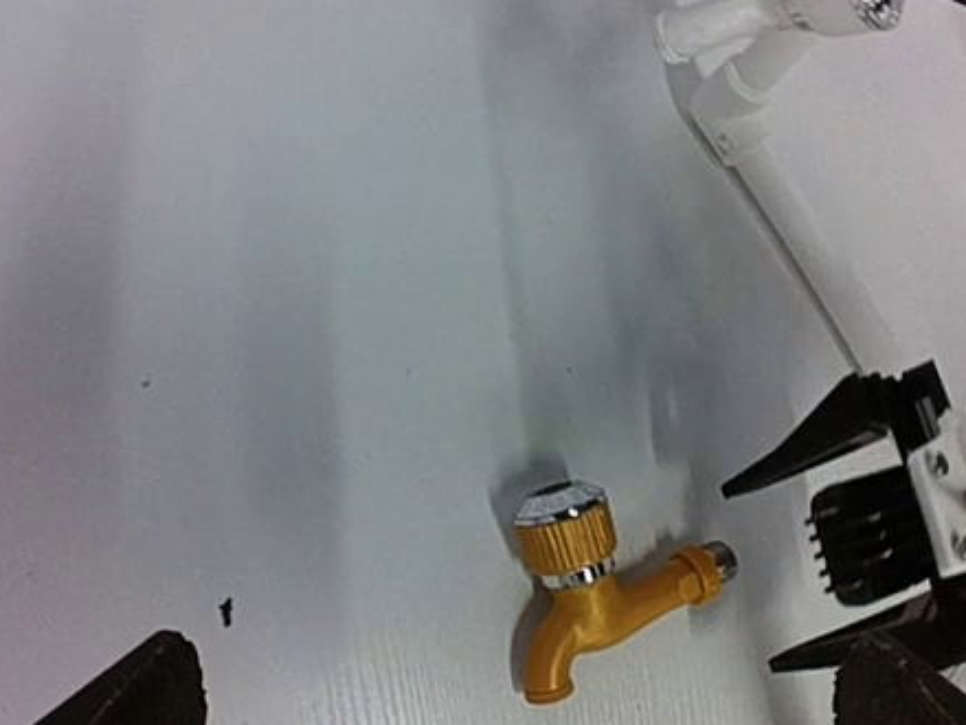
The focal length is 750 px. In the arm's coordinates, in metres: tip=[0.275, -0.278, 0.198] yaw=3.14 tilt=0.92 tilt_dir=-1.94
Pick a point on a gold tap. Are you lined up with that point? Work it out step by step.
Gold tap: at (563, 521)
Going straight down, the gripper lands at: (312, 614)
Gap right in the image ~ 0.087 m
Gap up in the image ~ 0.038 m
Image right, in the arm's axes = (cos(yaw), sin(yaw)) = (cos(3.14), sin(3.14)) = (-1.000, 0.002)
Image up, in the arm's axes = (-sin(yaw), cos(yaw)) = (-0.002, -1.000)
Move = gap right * image right + gap up * image up = 0.087 * (-1.000, 0.002) + 0.038 * (-0.002, -1.000) = (-0.087, -0.038) m
New position = tip + move = (0.275, -0.278) + (-0.087, -0.038) = (0.188, -0.316) m
Distance to move = sqrt((-0.087)**2 + (-0.038)**2) = 0.095 m
Lined up (within 0.02 m)? 0.095 >= 0.02, so no
